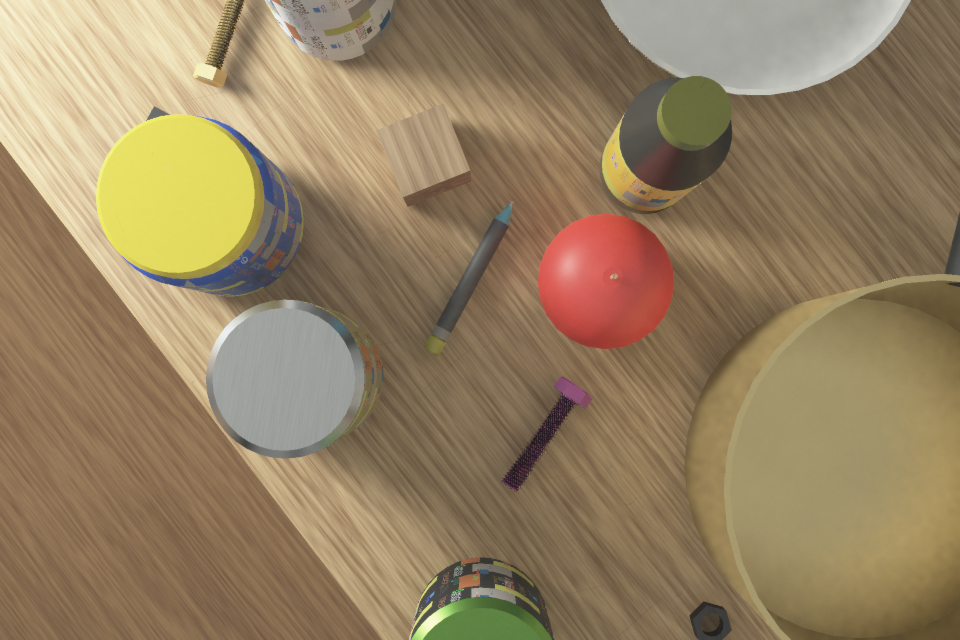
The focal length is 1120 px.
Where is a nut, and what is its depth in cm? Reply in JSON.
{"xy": [703, 612], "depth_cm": 61.4}
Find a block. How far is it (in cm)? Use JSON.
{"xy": [425, 155], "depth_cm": 59.4}
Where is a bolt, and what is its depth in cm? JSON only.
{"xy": [546, 432], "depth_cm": 61.4}
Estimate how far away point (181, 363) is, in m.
0.629
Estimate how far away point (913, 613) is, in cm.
62.0
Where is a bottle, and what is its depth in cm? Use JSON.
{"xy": [667, 143], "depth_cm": 49.9}
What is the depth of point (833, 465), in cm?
62.3
